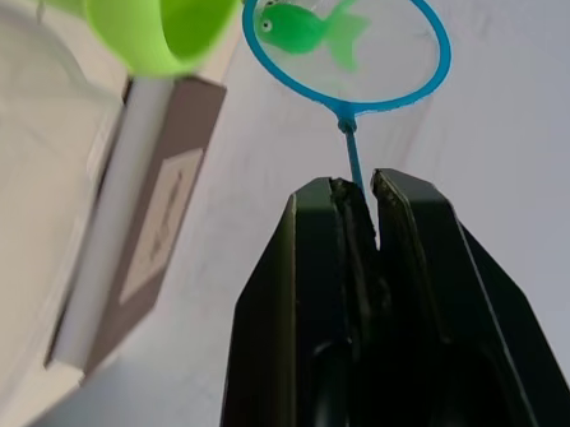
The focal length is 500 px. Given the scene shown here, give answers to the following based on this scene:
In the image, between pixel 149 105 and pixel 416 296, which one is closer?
pixel 416 296

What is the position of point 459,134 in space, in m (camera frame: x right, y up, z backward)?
(0.203, 0.092, -0.573)

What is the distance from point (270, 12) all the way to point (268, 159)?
1.413 feet

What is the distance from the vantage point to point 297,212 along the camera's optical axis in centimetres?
7.5

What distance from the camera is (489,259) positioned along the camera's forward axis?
0.225ft

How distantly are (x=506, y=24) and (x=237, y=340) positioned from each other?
0.610 meters

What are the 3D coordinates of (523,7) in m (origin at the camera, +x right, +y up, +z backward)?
(0.277, 0.239, -0.558)

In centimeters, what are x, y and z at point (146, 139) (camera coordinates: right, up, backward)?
(-10.1, 5.4, -36.3)

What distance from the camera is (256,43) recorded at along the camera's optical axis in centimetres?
16.6

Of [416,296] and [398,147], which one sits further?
[398,147]

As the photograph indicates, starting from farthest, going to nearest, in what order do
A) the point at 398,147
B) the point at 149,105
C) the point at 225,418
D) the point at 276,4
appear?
the point at 398,147, the point at 149,105, the point at 276,4, the point at 225,418

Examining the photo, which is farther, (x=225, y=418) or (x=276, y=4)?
(x=276, y=4)

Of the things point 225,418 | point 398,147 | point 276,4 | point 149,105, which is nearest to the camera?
point 225,418

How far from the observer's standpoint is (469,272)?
64 mm

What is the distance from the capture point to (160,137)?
1.269 ft

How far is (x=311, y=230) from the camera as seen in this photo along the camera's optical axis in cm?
7.0

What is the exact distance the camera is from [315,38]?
167 millimetres

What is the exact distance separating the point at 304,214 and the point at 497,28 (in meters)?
0.587

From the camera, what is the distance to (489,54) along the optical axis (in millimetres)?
567

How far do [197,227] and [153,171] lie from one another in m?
0.220

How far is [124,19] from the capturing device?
5.59 inches
